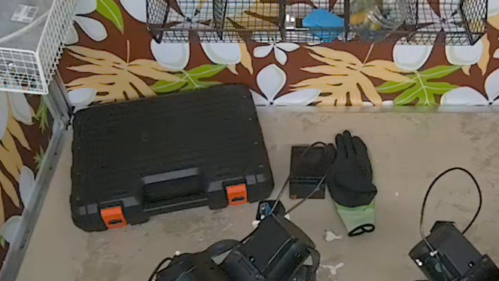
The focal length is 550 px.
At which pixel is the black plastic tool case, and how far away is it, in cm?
(176, 151), 108.5 cm
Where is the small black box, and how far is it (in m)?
(308, 172), 1.061 m
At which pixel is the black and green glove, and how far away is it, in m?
(351, 187), 1.079 m
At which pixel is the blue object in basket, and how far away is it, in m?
(327, 26), 0.951 m
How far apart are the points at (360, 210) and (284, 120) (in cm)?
29.3
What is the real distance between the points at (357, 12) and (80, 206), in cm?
59.2
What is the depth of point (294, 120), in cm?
121.6
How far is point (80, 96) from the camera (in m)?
1.23
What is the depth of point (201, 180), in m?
1.02
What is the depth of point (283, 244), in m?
0.57
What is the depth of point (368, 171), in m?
1.10
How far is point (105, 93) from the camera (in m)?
1.23
